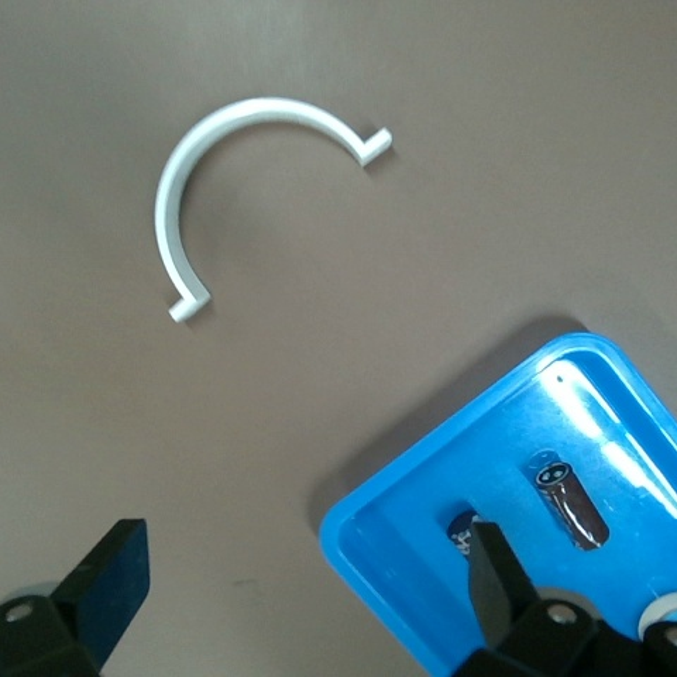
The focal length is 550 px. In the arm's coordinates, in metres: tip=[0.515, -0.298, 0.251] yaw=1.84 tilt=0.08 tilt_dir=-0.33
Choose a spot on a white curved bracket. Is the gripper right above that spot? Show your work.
White curved bracket: at (251, 112)
Where the gripper would land: (345, 372)
Offset right in the picture ≈ -0.058 m
Offset up in the picture ≈ 0.186 m
Picture right, in the arm's axes = (cos(yaw), sin(yaw)) = (cos(1.84), sin(1.84)) = (-0.266, 0.964)
Picture up, in the arm's axes = (-sin(yaw), cos(yaw)) = (-0.964, -0.266)
Move = offset right * picture right + offset up * picture up = -0.058 * (-0.266, 0.964) + 0.186 * (-0.964, -0.266) = (-0.164, -0.105) m
Goal = tip + move = (0.515, -0.298) + (-0.164, -0.105) = (0.351, -0.403) m
Distance to move = sqrt((-0.164)^2 + (-0.105)^2) = 0.195 m
Lined up (within 0.02 m)? 0.195 >= 0.02, so no
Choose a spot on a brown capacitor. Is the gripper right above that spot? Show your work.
Brown capacitor: at (559, 485)
Where the gripper would land: (345, 372)
Offset right in the picture ≈ 0.155 m
Offset up in the picture ≈ -0.080 m
Picture right, in the arm's axes = (cos(yaw), sin(yaw)) = (cos(1.84), sin(1.84)) = (-0.266, 0.964)
Picture up, in the arm's axes = (-sin(yaw), cos(yaw)) = (-0.964, -0.266)
Move = offset right * picture right + offset up * picture up = 0.155 * (-0.266, 0.964) + (-0.080) * (-0.964, -0.266) = (0.036, 0.171) m
Goal = tip + move = (0.515, -0.298) + (0.036, 0.171) = (0.551, -0.127) m
Distance to move = sqrt(0.036^2 + 0.171^2) = 0.175 m
Lined up (within 0.02 m)? 0.175 >= 0.02, so no
